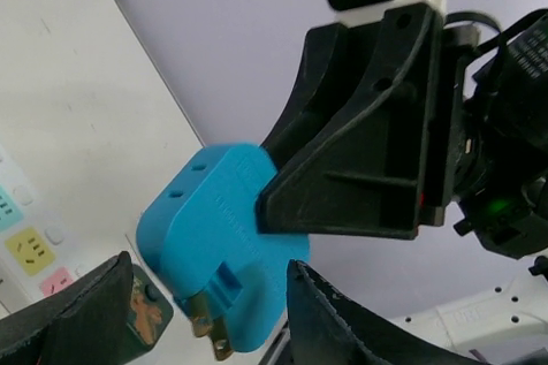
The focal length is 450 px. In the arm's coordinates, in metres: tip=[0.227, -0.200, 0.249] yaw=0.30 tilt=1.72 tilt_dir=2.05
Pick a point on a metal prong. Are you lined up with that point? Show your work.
Metal prong: at (200, 319)
Going straight down, the gripper lands at: (208, 267)
Gap right in the picture ~ 0.005 m
Gap up in the picture ~ -0.015 m
Picture right, in the arm's axes = (cos(yaw), sin(yaw)) = (cos(0.30), sin(0.30)) = (0.955, 0.296)
Picture up, in the arm's axes = (-sin(yaw), cos(yaw)) = (-0.296, 0.955)
Move = gap right * picture right + gap up * picture up = 0.005 * (0.955, 0.296) + (-0.015) * (-0.296, 0.955) = (0.009, -0.013) m
Goal = tip + move = (0.227, -0.200) + (0.009, -0.013) = (0.236, -0.213) m
Length of the move = sqrt(0.009**2 + (-0.013)**2) = 0.016 m
Lined up (within 0.02 m)? 0.016 < 0.02, so yes
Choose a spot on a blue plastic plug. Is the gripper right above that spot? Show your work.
Blue plastic plug: at (200, 242)
Going straight down, the gripper lands at: (208, 267)
Gap right in the picture ~ -0.011 m
Gap up in the picture ~ -0.002 m
Picture right, in the arm's axes = (cos(yaw), sin(yaw)) = (cos(0.30), sin(0.30)) = (0.955, 0.296)
Picture up, in the arm's axes = (-sin(yaw), cos(yaw)) = (-0.296, 0.955)
Move = gap right * picture right + gap up * picture up = -0.011 * (0.955, 0.296) + (-0.002) * (-0.296, 0.955) = (-0.010, -0.005) m
Goal = tip + move = (0.227, -0.200) + (-0.010, -0.005) = (0.217, -0.205) m
Length of the move = sqrt((-0.010)**2 + (-0.005)**2) = 0.011 m
Lined up (within 0.02 m)? 0.011 < 0.02, so yes
